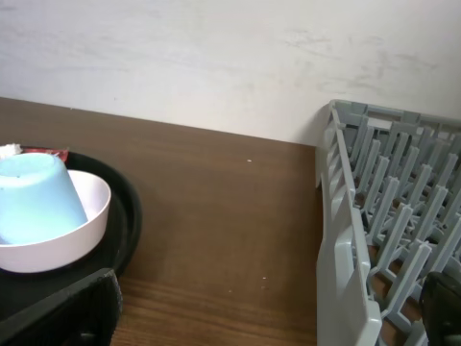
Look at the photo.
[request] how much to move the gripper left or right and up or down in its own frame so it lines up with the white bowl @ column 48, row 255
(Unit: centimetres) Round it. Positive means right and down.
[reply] [-19, 11]
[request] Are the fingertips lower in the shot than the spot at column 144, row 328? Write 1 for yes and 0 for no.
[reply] 0
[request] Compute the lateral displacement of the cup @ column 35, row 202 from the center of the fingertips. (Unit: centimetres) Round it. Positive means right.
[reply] -20
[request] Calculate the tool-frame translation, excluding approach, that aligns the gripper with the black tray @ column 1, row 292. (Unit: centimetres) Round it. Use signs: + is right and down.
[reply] [-23, 13]
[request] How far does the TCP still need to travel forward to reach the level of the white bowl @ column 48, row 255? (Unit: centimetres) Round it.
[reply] 15
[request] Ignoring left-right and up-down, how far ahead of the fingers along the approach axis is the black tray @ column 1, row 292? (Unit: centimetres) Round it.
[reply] 13
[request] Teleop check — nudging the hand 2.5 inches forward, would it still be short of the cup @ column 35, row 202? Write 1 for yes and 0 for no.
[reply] 1
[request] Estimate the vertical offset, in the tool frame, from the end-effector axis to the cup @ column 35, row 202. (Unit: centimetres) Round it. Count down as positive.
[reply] 6
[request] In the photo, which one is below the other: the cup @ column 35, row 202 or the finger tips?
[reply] the finger tips
